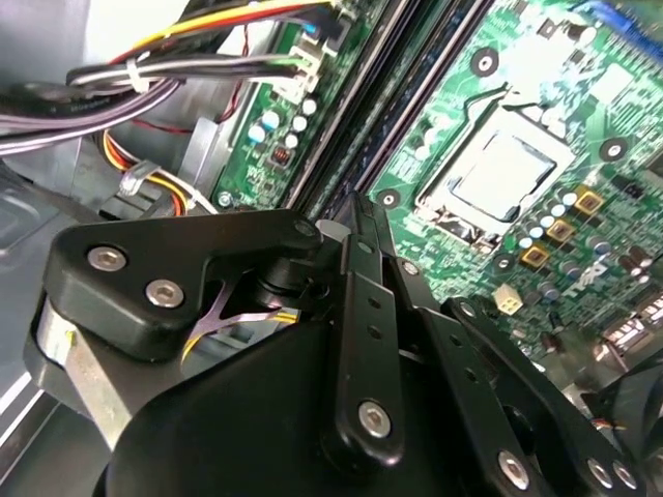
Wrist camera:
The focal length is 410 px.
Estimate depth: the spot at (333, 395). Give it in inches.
~2.6 in
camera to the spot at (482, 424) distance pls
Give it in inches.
~2.9 in
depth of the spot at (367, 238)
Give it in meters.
~0.133 m
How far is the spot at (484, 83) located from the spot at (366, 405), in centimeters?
~15.9 cm
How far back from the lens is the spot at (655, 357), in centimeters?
~18.7 cm
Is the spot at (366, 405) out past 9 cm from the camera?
No
